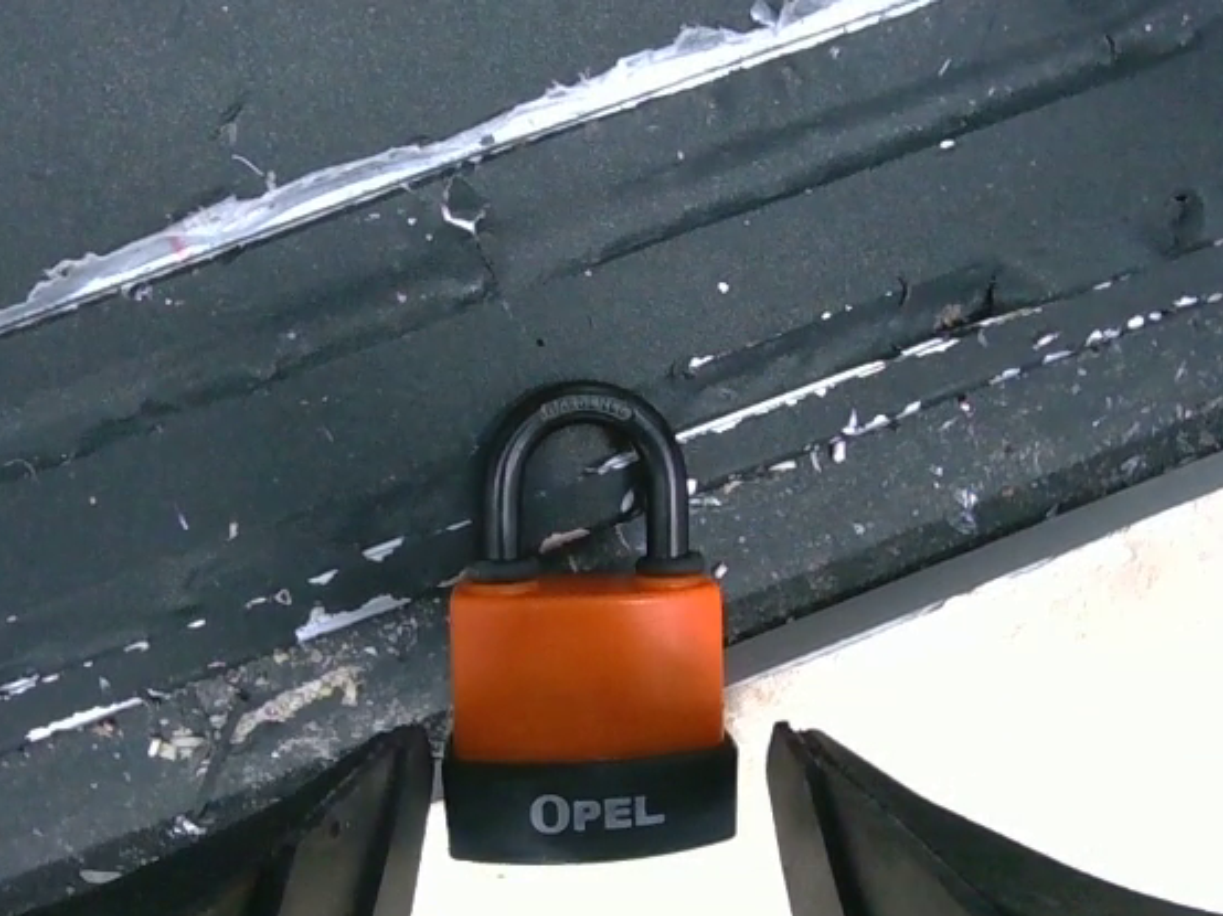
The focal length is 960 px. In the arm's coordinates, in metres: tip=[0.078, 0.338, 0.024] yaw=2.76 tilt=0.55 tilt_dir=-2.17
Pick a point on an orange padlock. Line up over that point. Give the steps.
Orange padlock: at (592, 755)
Where the gripper would land: (601, 712)
Gap right in the picture ≈ -0.002 m
Gap up in the picture ≈ -0.004 m
Picture right, in the arm's axes = (cos(yaw), sin(yaw)) = (cos(2.76), sin(2.76)) = (-0.928, 0.372)
Picture up, in the arm's axes = (-sin(yaw), cos(yaw)) = (-0.372, -0.928)
Move = gap right × picture right + gap up × picture up = -0.002 × (-0.928, 0.372) + (-0.004) × (-0.372, -0.928) = (0.003, 0.003) m
New position = tip + move = (0.078, 0.338) + (0.003, 0.003) = (0.081, 0.341) m
Distance to move = √(0.003² + 0.003²) = 0.004 m
Lined up to begin with (within 0.02 m)? 0.004 < 0.02, so yes
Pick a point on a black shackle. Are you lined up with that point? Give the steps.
Black shackle: at (559, 407)
Where the gripper would land: (601, 712)
Gap right in the picture ≈ -0.004 m
Gap up in the picture ≈ 0.046 m
Picture right, in the arm's axes = (cos(yaw), sin(yaw)) = (cos(2.76), sin(2.76)) = (-0.928, 0.372)
Picture up, in the arm's axes = (-sin(yaw), cos(yaw)) = (-0.372, -0.928)
Move = gap right × picture right + gap up × picture up = -0.004 × (-0.928, 0.372) + 0.046 × (-0.372, -0.928) = (-0.013, -0.044) m
New position = tip + move = (0.078, 0.338) + (-0.013, -0.044) = (0.065, 0.294) m
Distance to move = √((-0.013)² + (-0.044)²) = 0.046 m
Lined up (within 0.02 m)? 0.046 ≥ 0.02, so no
